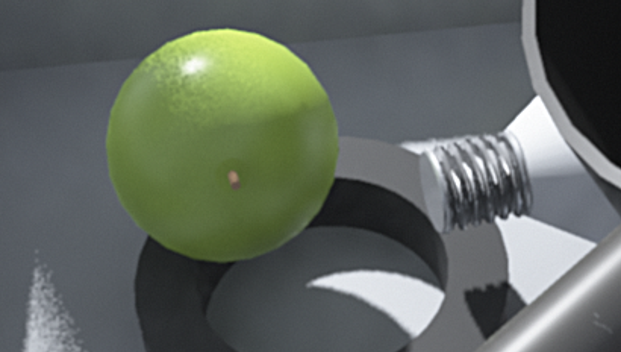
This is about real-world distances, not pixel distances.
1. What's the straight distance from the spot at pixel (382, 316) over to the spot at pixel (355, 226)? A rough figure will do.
38 mm
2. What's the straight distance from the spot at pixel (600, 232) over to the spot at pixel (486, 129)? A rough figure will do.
106 mm
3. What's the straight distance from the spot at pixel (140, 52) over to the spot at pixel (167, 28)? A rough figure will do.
16 mm
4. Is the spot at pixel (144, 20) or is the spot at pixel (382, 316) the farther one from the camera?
The spot at pixel (144, 20)
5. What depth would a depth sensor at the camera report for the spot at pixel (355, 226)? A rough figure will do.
466 mm
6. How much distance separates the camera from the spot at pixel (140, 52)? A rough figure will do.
529 mm
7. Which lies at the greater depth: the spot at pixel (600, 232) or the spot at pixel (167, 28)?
The spot at pixel (167, 28)
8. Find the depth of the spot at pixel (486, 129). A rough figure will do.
494 mm
